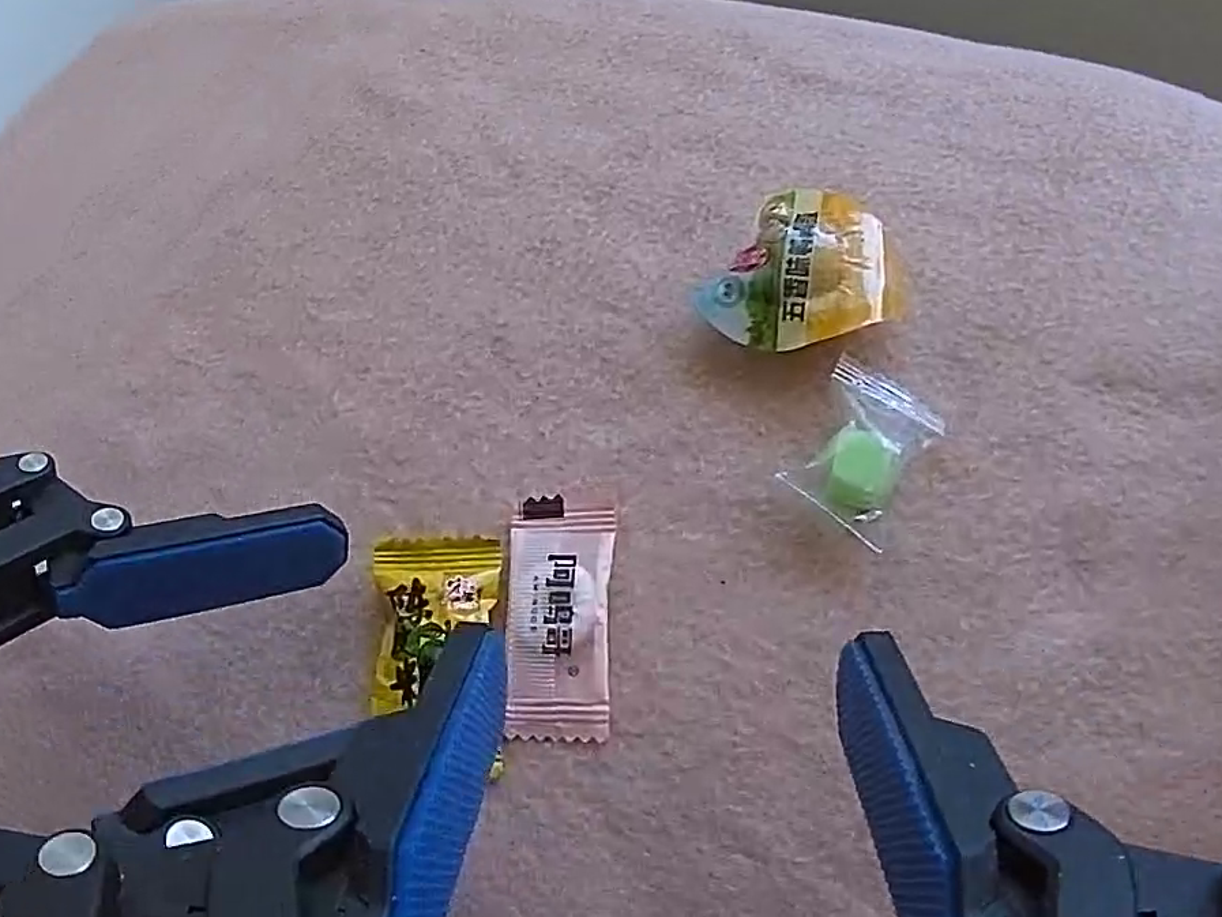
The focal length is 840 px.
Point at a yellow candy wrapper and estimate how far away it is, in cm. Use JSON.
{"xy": [820, 273], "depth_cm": 17.1}
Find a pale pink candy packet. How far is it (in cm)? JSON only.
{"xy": [556, 542], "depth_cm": 16.4}
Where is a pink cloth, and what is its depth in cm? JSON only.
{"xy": [382, 254], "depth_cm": 21.9}
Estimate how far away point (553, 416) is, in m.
0.183
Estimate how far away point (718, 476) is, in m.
0.170
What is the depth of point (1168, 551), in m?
0.143
